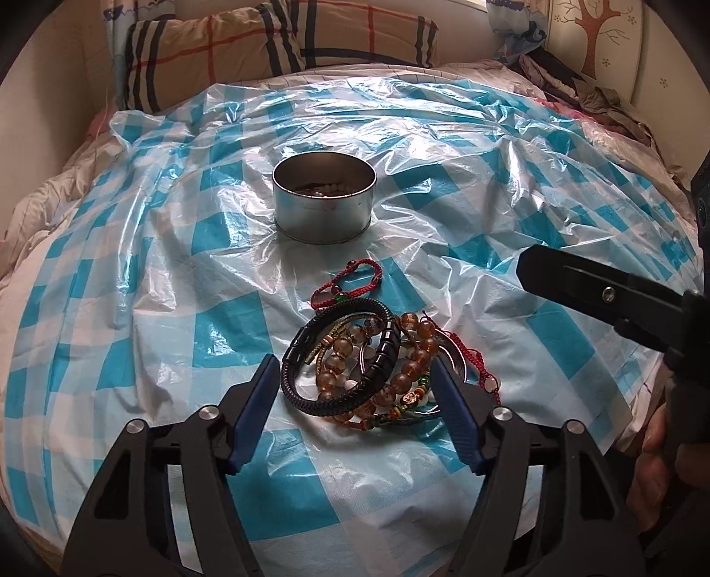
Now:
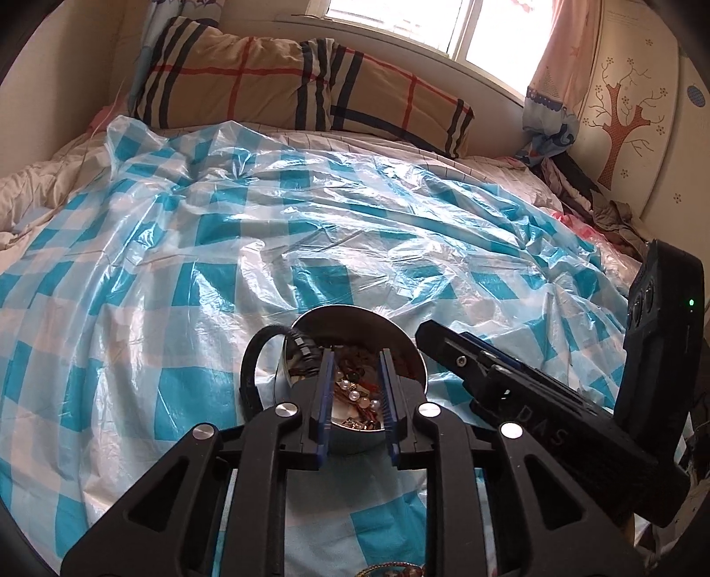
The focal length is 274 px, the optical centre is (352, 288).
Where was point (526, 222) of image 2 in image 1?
[497, 104]
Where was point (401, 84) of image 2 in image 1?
[360, 16]
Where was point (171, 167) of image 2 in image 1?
[176, 132]
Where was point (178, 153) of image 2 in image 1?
[177, 122]
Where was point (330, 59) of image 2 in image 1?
[287, 12]
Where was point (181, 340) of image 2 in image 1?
[208, 205]
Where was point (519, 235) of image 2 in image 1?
[489, 112]
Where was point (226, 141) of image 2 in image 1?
[216, 100]
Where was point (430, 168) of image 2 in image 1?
[401, 77]
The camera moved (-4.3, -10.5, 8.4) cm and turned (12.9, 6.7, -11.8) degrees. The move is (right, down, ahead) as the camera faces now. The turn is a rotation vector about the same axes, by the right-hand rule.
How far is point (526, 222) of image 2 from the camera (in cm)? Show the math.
Match in image 1: (497, 104)
Lens distortion: too large to triangulate
Depth ≈ 56.5 cm
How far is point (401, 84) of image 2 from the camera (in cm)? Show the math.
Match in image 1: (360, 16)
Lens distortion: too large to triangulate
Depth ≈ 74.5 cm
